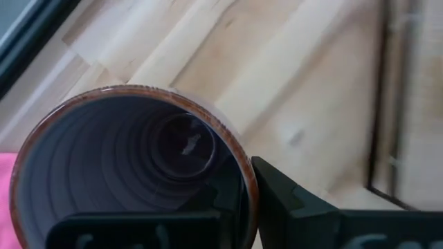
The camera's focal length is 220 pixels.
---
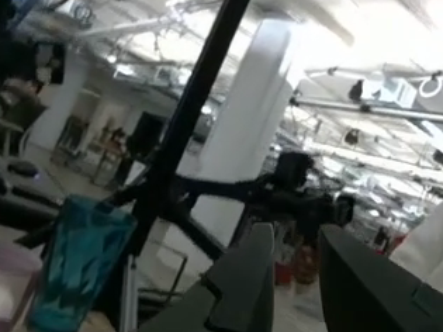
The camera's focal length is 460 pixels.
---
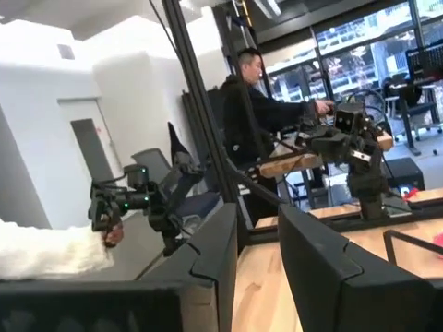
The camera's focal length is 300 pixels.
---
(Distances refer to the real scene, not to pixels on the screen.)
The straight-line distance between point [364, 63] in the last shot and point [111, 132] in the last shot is 383.7 cm.
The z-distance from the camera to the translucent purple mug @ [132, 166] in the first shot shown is 13.4 cm.
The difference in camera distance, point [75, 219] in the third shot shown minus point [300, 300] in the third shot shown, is 373.3 cm.
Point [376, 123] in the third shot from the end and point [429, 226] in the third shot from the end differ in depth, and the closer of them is point [429, 226] in the third shot from the end.
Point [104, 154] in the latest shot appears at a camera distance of 446.2 cm.
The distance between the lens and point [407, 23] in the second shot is 393.1 cm.
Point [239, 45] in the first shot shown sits 24.8 cm from the camera.
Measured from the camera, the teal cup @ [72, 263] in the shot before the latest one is 55.1 cm away.
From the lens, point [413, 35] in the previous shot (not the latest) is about 406.6 cm away.
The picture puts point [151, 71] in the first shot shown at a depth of 25.3 cm.
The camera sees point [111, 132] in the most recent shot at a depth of 462.8 cm.
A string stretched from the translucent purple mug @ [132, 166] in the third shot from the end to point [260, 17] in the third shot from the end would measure 20.6 cm.
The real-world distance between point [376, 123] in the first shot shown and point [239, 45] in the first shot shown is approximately 17.3 cm.
